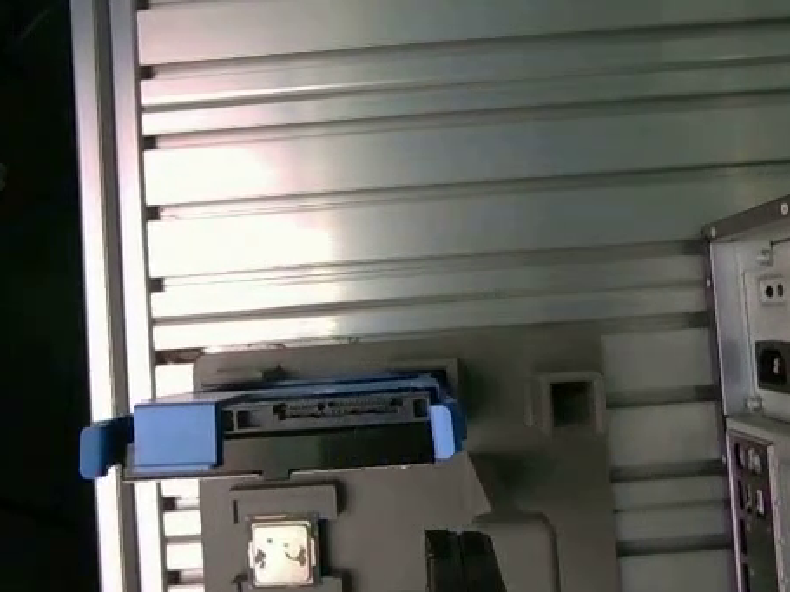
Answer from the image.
Q1. Determine whether the small square chip at column 282, row 554 is wider than 62 mm. Return a boolean.
A1. false

Q2. How far is the ribbed aluminium table at column 412, row 132 away from the small square chip at column 282, row 554? Use a full sentence.
A2. The Euclidean distance from the ribbed aluminium table at column 412, row 132 to the small square chip at column 282, row 554 measures 232 mm.

Q3. Find the distance between the disk at column 292, row 431 and the grey fixture plate at column 551, row 480. Use a full sentence.
A3. Between the disk at column 292, row 431 and the grey fixture plate at column 551, row 480, the distance is 189 mm.

Q4. depth of the ribbed aluminium table at column 412, row 132
Use a full sentence.
A4. The estimated depth of the ribbed aluminium table at column 412, row 132 from the camera is 376 mm.

